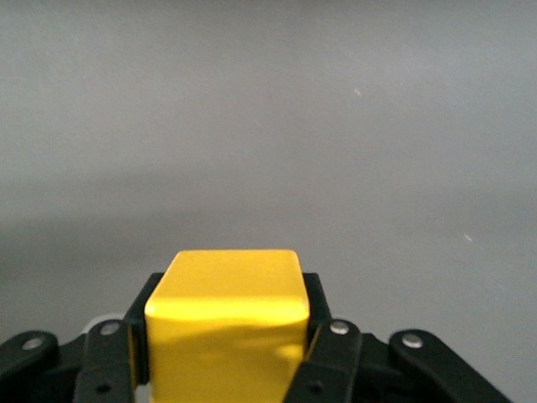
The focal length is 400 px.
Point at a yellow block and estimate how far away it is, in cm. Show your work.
Pixel: (226, 322)
Endpoints: (146, 326), (307, 326)
Apparent size = 307 - 146 = 161 px
Real size ≈ 4.8 cm
Distance from the camera = focal length × real size / apparent size = 400 × 4.8 / 161 = 11.9 cm
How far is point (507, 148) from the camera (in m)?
0.465
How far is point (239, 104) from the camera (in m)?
0.466
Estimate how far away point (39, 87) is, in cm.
47.0
